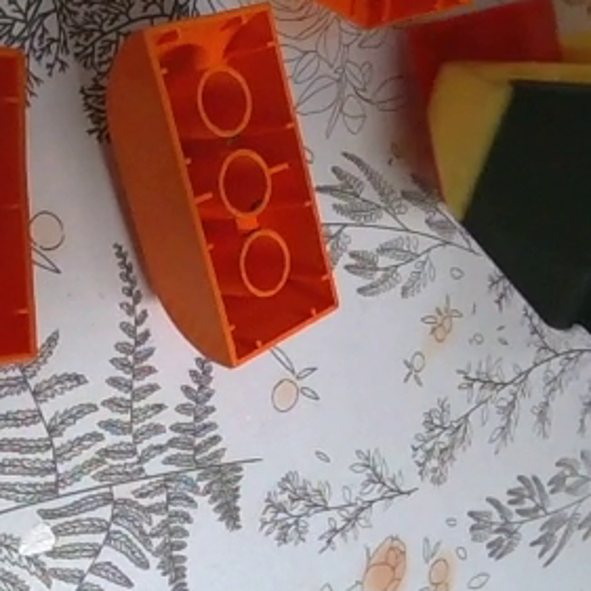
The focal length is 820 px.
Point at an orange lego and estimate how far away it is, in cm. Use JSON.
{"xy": [205, 135], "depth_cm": 15.5}
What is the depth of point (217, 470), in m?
0.183
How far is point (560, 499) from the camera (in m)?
0.289
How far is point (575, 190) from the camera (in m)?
0.172
